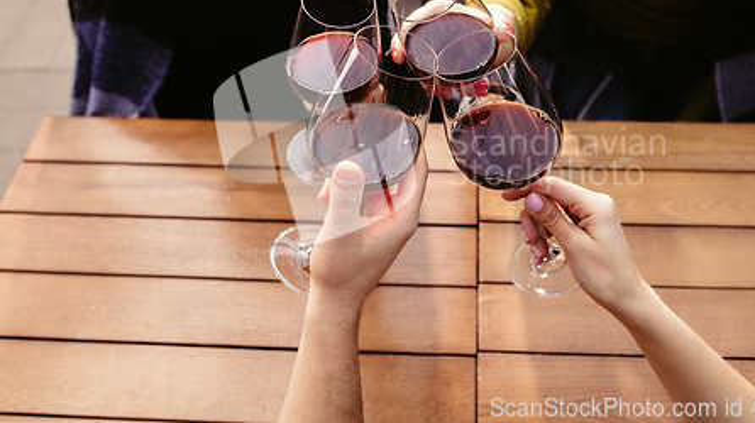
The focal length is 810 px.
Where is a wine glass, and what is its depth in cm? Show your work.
Position in the image: (363, 137)
Opposite edges: (292, 286), (390, 29)
Span in pixels = sqrt((390 - 292)^2 + (286 - 29)^2) = 275 px
Physical span ≈ 20.0 cm
Depth = focal length * physical span / span in pixels = 810 * 20.0 / 275 = 58.9 cm
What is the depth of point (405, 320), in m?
0.658
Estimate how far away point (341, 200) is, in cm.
54.8
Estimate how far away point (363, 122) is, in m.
0.587
